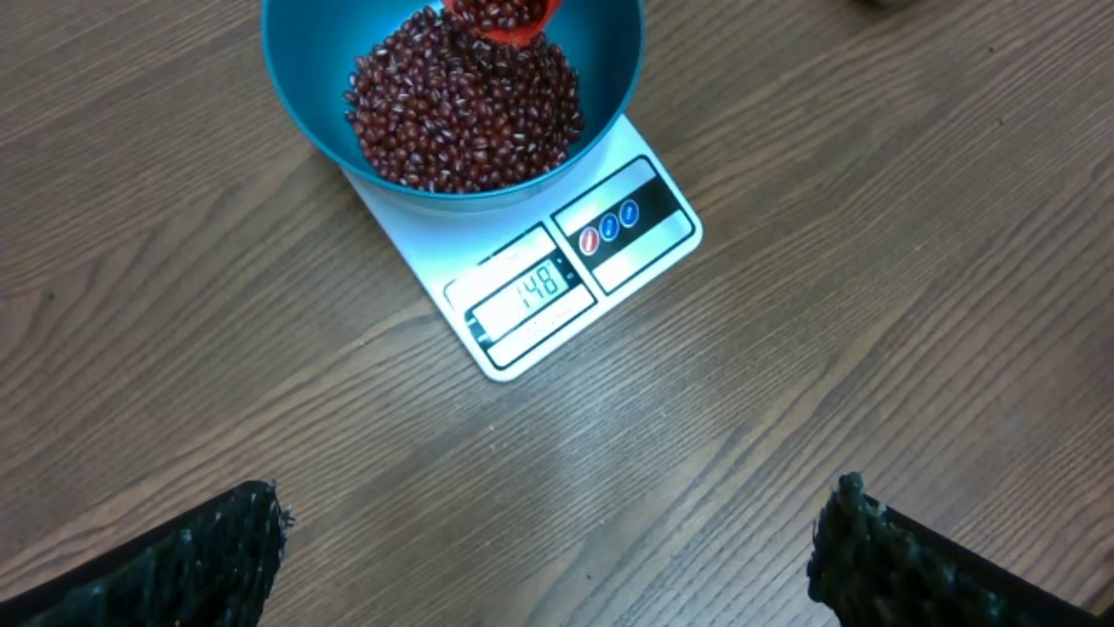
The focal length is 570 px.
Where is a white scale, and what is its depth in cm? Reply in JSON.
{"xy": [528, 267], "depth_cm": 31.5}
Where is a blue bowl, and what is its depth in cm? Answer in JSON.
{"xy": [319, 32], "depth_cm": 27.4}
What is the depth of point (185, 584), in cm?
7.2
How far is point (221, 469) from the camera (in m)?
0.303
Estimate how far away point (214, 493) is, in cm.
30.1
